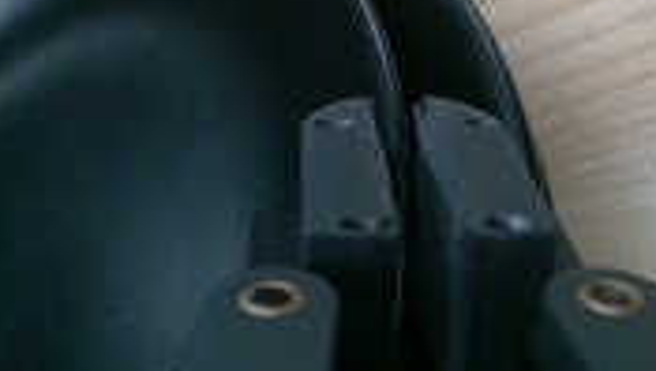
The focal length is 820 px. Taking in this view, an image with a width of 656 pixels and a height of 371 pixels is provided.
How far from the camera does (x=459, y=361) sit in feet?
0.256

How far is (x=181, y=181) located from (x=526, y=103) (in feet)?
0.247

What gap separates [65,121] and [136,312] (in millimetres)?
60

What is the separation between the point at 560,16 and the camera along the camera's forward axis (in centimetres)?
16.2

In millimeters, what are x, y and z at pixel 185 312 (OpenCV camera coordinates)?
(-28, 25, 166)

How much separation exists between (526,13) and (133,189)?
9.6 cm

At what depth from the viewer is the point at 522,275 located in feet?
0.247

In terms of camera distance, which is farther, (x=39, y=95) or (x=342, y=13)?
(x=39, y=95)

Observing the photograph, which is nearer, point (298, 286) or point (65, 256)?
point (298, 286)

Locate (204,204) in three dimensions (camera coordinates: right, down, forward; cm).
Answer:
(-2.6, 0.4, 17.3)

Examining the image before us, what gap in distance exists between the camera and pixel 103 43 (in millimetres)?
202

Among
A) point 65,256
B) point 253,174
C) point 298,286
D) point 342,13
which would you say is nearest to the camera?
point 298,286

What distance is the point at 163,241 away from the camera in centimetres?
17.7

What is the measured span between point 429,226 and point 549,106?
0.255ft

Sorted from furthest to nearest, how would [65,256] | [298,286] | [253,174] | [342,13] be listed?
1. [65,256]
2. [253,174]
3. [342,13]
4. [298,286]

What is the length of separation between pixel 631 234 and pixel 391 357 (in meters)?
0.070

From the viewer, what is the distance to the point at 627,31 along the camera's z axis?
0.151 m

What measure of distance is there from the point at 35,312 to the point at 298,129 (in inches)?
3.24

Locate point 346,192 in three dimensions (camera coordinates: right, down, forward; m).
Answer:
(0.002, 0.001, 0.083)

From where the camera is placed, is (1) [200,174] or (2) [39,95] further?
(2) [39,95]

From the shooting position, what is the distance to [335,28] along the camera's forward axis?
5.42 inches

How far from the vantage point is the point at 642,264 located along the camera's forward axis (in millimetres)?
132

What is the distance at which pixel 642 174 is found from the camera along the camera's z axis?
138 millimetres
